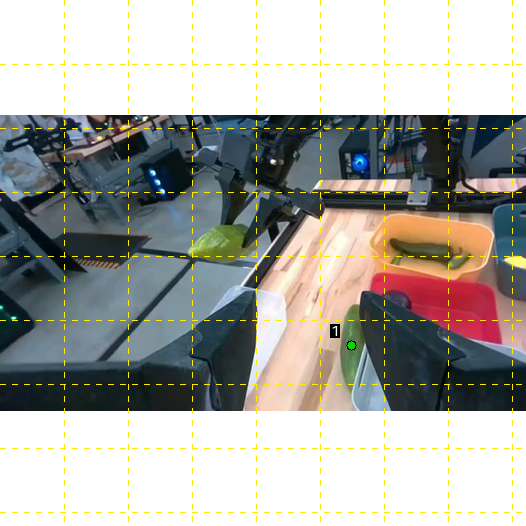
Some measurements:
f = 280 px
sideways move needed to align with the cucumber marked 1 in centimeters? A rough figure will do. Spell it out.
Ten centimetres to the right.
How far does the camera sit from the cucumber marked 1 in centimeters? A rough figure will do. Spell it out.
Forty-four centimetres.
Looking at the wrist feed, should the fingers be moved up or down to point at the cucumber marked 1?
Down.
